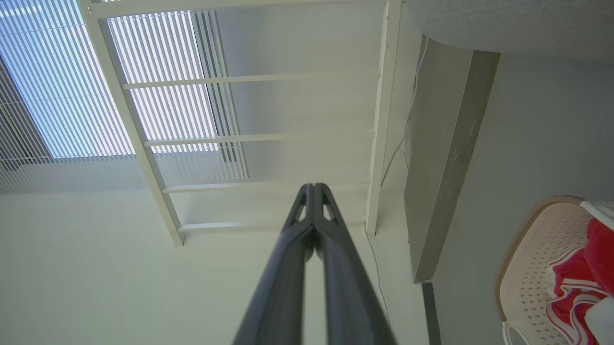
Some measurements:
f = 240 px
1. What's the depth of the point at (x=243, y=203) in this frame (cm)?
roughly 105.2 centimeters
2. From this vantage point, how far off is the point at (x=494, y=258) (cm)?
roughly 60.7 centimeters
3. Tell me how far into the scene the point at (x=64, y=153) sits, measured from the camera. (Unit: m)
roughly 1.132 meters
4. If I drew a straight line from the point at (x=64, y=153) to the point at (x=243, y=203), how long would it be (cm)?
roughly 98.3 centimeters
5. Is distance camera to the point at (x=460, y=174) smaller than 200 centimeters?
yes
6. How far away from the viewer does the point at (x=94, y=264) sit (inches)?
roughly 38.9 inches
